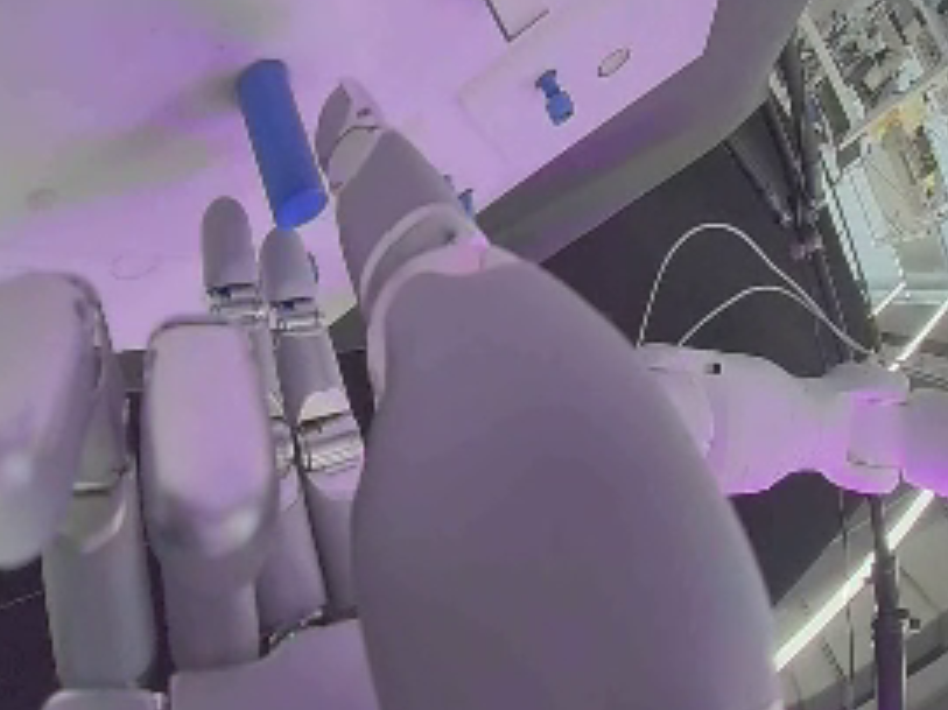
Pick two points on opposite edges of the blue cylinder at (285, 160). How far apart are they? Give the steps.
Actual size ~ 4.5 cm
Edges: (254, 63), (306, 222)
Size in pixels = sqrt((306 - 254)**2 + (222 - 63)**2) = 167 px
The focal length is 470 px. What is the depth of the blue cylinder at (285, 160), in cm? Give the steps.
Distance = focal length * actual size / size in pixels = 470 * 4.5 / 167 = 12.7 cm
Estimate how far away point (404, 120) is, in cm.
20.8
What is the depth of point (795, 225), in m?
0.620
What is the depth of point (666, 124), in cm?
41.1
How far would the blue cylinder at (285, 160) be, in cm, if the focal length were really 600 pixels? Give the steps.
Distance = focal length * actual size / size in pixels = 600 * 4.5 / 167 = 16.2 cm
